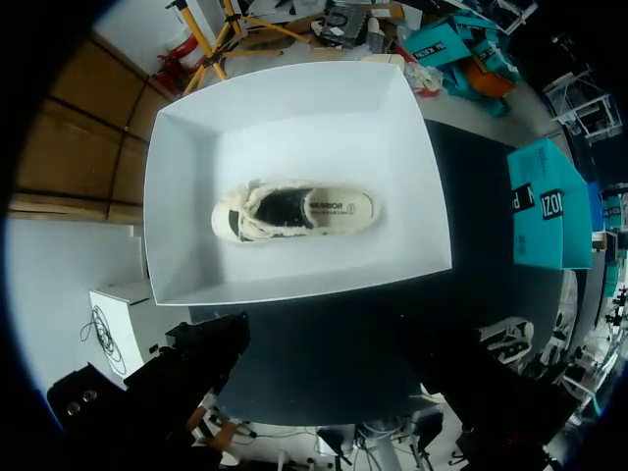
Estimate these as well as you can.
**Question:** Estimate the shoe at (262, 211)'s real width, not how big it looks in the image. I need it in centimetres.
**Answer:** 6.9 cm.

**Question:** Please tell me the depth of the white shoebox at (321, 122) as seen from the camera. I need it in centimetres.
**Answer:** 34.0 cm.

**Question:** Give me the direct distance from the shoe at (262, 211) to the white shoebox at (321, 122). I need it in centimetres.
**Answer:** 20.8 cm.

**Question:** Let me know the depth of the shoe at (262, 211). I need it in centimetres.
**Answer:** 27.6 cm.

